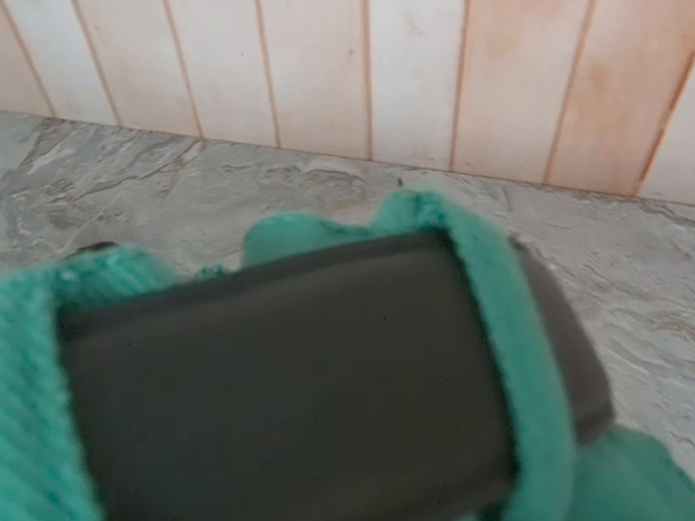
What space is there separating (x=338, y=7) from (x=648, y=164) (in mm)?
238

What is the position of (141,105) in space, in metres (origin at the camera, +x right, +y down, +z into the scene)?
(-0.177, -0.126, 0.493)

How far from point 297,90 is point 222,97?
0.222 feet

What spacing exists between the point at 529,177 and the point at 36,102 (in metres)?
0.431

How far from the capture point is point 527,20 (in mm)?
348

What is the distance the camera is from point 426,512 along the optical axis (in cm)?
5.7

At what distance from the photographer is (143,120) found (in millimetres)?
505

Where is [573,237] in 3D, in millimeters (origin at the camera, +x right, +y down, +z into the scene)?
(158, -17, 400)

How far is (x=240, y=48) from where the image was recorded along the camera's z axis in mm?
431

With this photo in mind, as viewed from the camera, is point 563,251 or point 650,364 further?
point 563,251

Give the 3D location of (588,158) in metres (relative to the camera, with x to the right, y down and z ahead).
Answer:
(0.173, -0.070, 0.403)

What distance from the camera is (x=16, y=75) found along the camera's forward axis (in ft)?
1.638

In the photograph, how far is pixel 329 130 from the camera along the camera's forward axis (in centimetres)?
46.1

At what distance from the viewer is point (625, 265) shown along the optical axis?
0.383 metres

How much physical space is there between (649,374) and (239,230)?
0.285 meters

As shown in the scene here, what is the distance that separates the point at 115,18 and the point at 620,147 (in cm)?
38.4

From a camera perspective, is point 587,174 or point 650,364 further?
point 587,174

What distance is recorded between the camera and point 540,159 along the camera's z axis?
41.7 cm

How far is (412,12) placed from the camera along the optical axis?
14.51 inches

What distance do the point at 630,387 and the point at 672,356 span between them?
0.117ft
